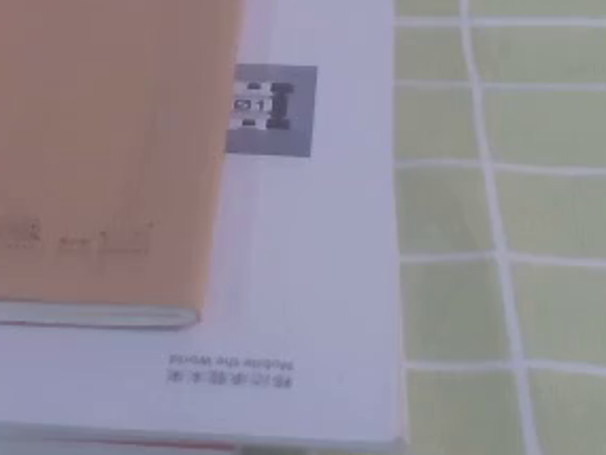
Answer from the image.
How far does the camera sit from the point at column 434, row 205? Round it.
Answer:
Looks like 36 centimetres.
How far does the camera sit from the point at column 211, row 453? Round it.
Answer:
Looks like 27 centimetres.
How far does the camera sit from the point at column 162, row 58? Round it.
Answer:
Looks like 36 centimetres.
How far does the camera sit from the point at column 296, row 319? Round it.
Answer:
Looks like 29 centimetres.
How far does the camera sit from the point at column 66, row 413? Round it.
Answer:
Looks like 26 centimetres.
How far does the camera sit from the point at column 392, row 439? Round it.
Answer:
Looks like 26 centimetres.
